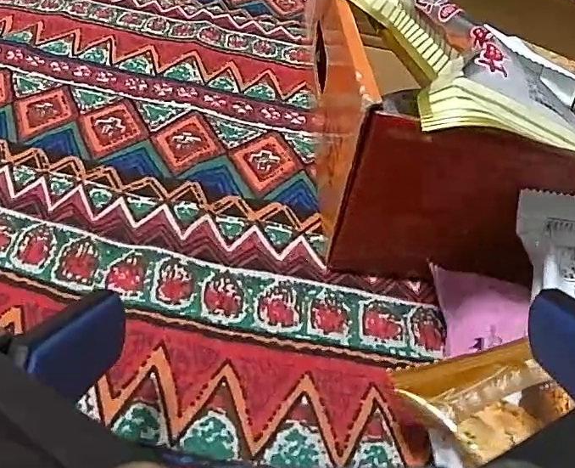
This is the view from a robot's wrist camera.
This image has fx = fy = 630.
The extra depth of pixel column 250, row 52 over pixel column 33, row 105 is 8.9 cm.
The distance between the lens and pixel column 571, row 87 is 23.3 cm.
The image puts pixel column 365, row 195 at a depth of 21.5 cm.
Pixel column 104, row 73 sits 31.8 cm from the camera.
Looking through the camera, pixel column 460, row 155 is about 20.3 cm away.
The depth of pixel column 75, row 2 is 37.5 cm.
